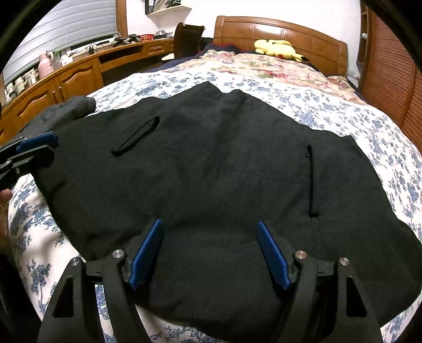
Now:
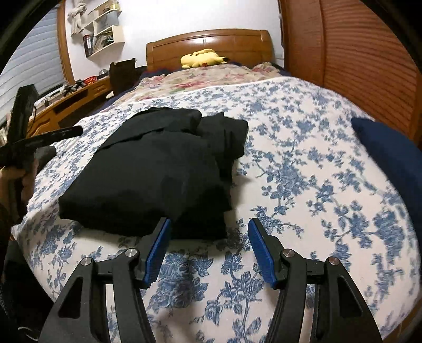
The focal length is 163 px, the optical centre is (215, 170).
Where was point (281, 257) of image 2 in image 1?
on the gripper
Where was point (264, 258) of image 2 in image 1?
on the gripper
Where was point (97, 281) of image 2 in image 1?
on the gripper
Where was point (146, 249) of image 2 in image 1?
on the gripper
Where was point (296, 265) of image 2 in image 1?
on the gripper
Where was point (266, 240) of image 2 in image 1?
on the gripper
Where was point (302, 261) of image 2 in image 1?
on the gripper
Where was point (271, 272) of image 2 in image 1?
on the gripper
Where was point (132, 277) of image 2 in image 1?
on the gripper
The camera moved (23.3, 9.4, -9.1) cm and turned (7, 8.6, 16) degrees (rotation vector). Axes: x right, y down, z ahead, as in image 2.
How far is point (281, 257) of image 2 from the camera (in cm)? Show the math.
Same point in image 1: it moves with the camera, so can't triangulate
Estimated depth: about 7.5 cm
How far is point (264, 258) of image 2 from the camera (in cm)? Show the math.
Same point in image 1: it moves with the camera, so can't triangulate
Estimated depth: about 8.2 cm
